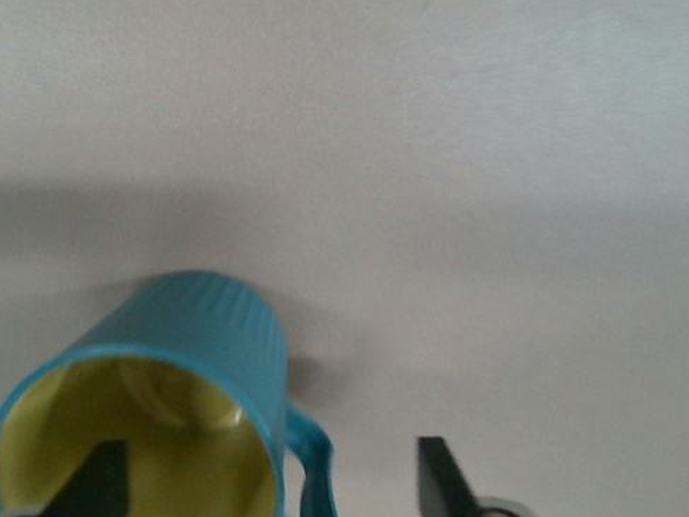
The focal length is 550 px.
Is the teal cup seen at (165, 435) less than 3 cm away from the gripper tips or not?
Nope
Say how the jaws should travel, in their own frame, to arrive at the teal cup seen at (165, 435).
Left by 4.7 cm / down by 2.0 cm / forward by 5.5 cm
